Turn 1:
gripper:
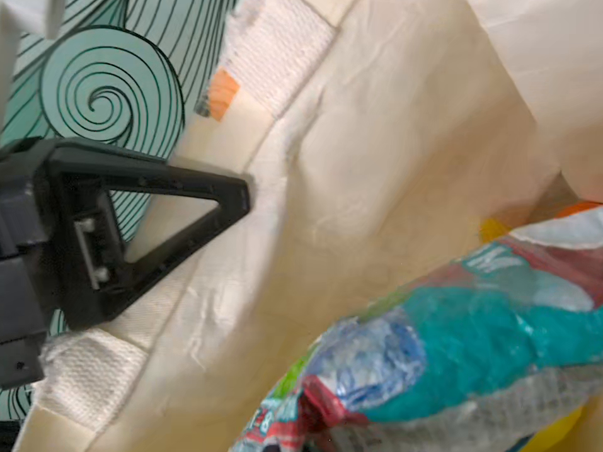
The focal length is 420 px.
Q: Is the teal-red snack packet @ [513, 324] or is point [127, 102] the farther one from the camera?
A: point [127, 102]
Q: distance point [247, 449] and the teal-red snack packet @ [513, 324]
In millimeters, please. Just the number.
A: 62
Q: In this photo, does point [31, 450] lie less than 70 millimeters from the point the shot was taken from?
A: No.
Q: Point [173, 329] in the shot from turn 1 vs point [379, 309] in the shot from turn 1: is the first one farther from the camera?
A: Yes.
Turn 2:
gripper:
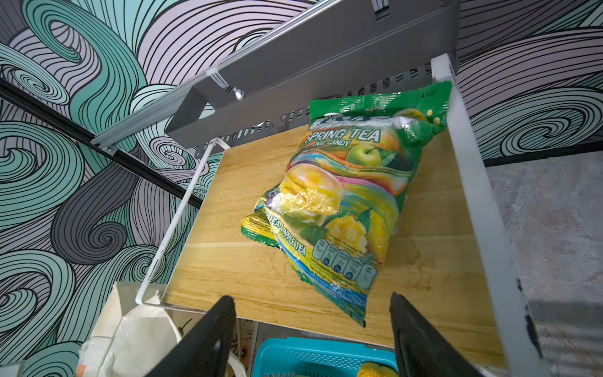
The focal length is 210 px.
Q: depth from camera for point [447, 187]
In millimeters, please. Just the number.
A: 145
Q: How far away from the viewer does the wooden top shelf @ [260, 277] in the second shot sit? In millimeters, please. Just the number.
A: 181
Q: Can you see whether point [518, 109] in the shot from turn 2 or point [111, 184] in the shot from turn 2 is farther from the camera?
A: point [111, 184] in the shot from turn 2
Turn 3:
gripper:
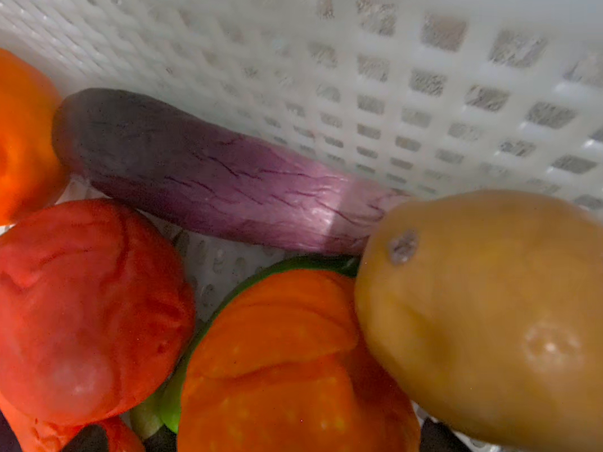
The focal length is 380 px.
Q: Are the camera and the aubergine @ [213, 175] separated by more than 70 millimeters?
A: Yes.
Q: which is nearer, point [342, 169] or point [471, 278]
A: point [471, 278]
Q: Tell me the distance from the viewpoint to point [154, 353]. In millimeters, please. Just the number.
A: 124
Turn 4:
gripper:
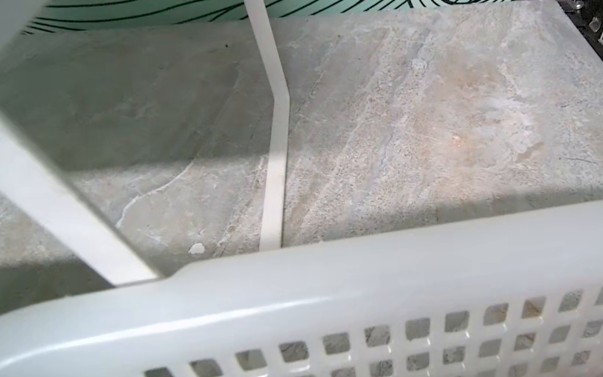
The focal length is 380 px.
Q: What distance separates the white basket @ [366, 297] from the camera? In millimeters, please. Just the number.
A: 87
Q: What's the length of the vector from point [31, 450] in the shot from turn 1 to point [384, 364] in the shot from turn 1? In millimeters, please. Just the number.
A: 167
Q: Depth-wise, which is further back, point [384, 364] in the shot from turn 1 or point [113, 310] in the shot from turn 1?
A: point [113, 310] in the shot from turn 1
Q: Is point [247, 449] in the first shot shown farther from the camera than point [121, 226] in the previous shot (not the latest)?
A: No.
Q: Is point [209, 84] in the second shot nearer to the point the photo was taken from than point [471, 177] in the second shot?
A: No.
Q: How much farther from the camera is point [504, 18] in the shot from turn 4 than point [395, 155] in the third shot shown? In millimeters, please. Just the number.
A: 230
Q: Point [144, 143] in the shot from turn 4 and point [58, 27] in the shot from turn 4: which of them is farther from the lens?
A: point [58, 27] in the shot from turn 4
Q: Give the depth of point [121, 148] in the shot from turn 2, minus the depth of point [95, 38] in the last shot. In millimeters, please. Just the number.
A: 254
